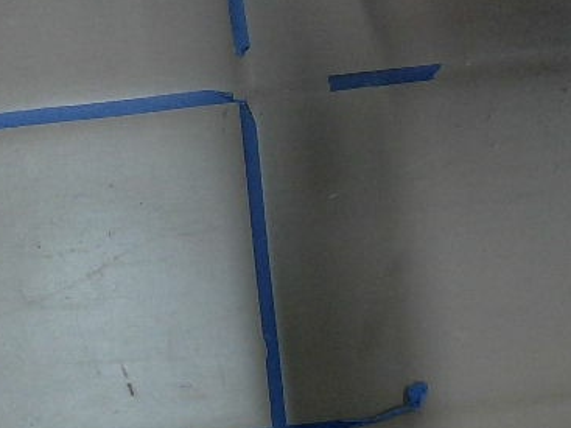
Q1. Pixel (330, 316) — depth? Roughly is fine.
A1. ~50 centimetres

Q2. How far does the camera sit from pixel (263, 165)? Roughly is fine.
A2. ~49 centimetres

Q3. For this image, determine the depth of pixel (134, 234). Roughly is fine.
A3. ~48 centimetres

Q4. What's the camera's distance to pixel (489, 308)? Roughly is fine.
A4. ~51 centimetres

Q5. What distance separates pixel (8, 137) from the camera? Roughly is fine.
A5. ~47 centimetres

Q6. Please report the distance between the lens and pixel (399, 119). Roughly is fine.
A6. ~49 centimetres

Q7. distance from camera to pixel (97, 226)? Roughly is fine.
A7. ~48 centimetres

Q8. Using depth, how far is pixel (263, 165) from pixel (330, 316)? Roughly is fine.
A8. ~11 centimetres

